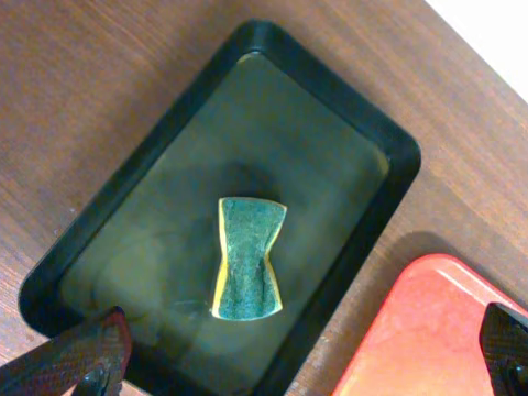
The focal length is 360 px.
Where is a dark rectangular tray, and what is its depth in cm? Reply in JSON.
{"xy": [268, 133], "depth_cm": 31.5}
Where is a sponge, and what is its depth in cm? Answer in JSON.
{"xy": [252, 216], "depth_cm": 27.4}
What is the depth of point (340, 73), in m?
0.345
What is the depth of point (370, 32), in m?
0.359
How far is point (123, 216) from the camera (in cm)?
27.6
